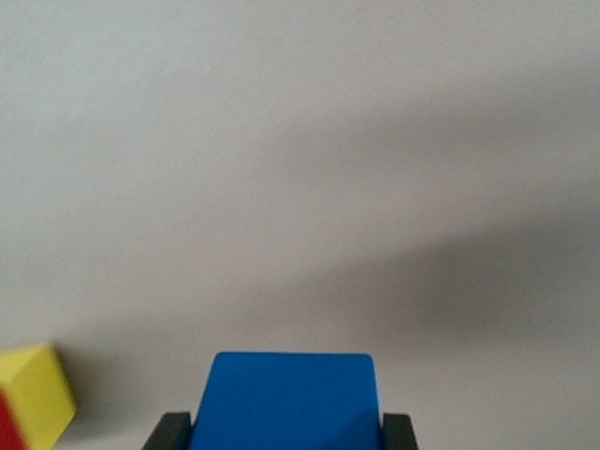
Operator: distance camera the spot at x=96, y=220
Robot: 13.1 in
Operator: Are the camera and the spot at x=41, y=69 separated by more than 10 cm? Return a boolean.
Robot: true
